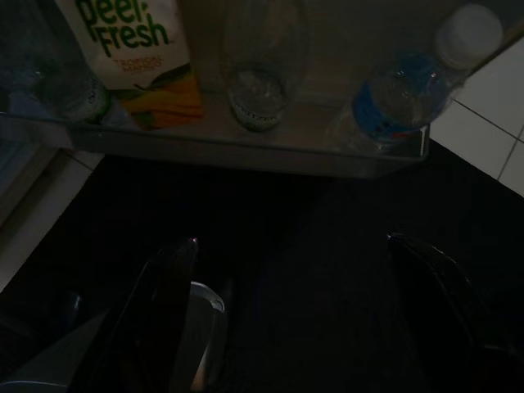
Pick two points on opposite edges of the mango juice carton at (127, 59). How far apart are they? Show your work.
Real size ≈ 6.6 cm
Endpoints: (91, 69), (186, 45)
Size in pixels = √((186 - 91)² + (69 - 45)²) = 98 px
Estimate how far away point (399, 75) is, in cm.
21.4
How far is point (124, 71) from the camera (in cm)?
22.3
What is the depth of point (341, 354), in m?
0.59
